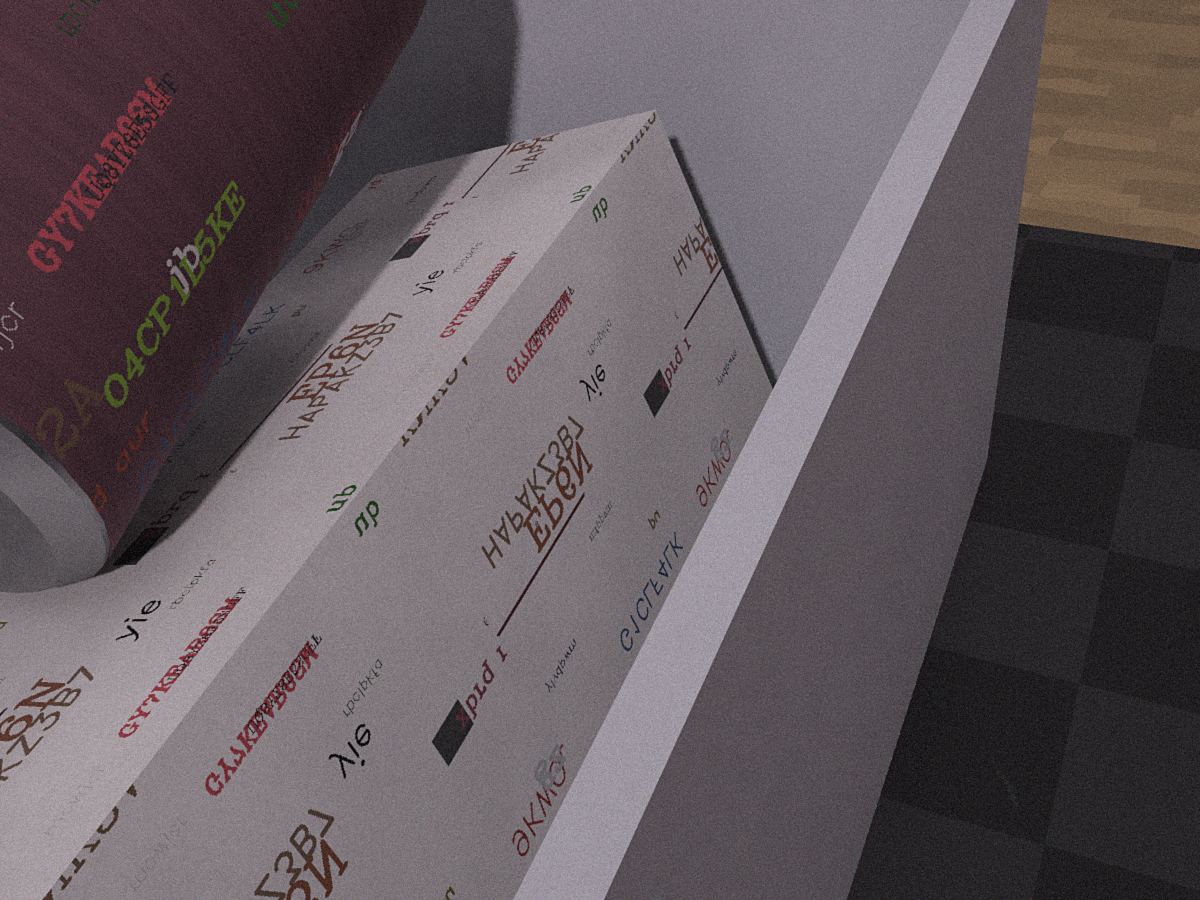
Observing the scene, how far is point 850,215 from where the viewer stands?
0.868 ft

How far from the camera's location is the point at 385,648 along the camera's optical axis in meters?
0.175

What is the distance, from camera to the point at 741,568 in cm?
11.6

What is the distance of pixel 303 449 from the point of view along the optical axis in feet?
0.620

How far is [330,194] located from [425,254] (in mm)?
96

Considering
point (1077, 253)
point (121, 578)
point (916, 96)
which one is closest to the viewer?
point (121, 578)

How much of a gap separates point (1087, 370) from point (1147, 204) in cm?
125.5

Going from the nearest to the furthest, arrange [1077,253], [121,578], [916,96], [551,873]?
[551,873] < [121,578] < [916,96] < [1077,253]

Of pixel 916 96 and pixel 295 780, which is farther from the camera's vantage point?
pixel 916 96

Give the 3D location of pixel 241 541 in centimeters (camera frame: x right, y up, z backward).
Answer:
(-4.5, -1.2, -17.5)

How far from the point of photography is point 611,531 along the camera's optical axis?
0.220m

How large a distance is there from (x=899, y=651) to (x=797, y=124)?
0.328 ft

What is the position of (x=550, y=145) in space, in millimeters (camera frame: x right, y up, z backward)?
(-9, 55, -248)

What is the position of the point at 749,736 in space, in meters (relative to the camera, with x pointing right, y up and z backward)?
(0.014, -0.026, -0.127)

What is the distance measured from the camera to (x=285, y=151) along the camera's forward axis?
18.0cm

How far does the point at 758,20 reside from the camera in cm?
24.6

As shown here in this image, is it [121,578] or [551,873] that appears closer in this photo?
[551,873]

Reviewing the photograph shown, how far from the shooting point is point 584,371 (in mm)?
216

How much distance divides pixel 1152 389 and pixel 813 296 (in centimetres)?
8.8

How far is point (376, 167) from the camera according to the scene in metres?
0.305

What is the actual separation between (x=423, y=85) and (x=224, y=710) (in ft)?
0.554

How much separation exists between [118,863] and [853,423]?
88mm

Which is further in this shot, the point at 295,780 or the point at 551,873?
the point at 295,780
